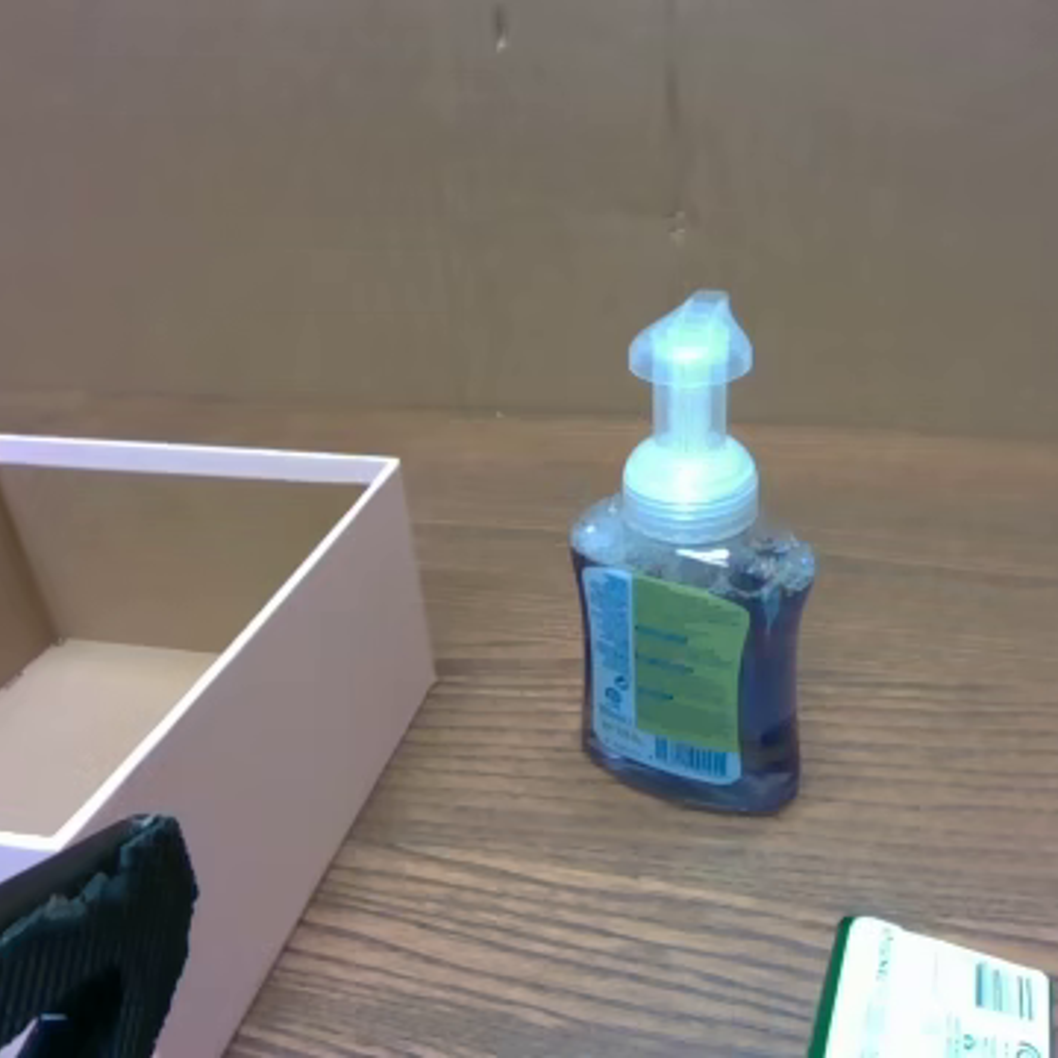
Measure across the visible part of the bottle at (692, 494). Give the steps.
Actual size ≈ 17.2 cm
Edge pixels: (692, 298), (692, 803)
Size in pixels = 803 - 298 = 505 px
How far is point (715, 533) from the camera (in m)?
0.289
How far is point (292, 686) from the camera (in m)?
0.281
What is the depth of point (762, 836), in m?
0.327
